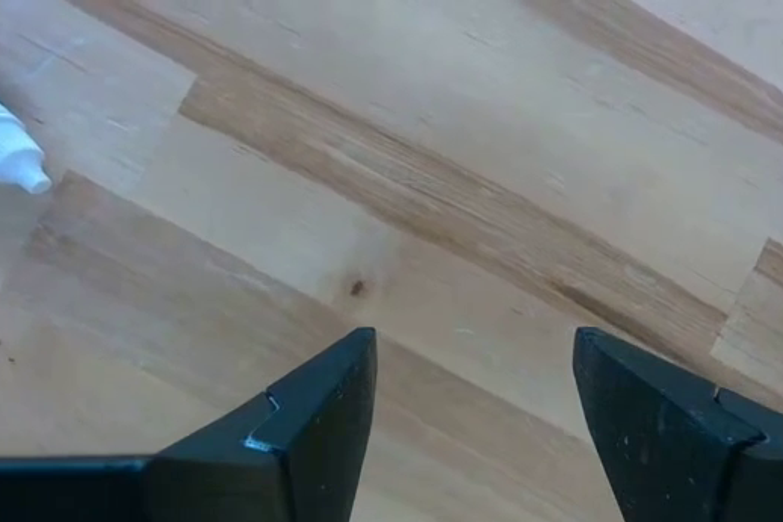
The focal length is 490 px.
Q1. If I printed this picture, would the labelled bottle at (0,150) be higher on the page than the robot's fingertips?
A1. Yes

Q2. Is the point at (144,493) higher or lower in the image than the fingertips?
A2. Lower

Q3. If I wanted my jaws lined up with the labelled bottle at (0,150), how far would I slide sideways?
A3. Left 13.0 cm

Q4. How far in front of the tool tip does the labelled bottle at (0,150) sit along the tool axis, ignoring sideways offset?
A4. 3.9 cm

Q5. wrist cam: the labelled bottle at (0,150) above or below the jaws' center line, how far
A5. Up 4.0 cm

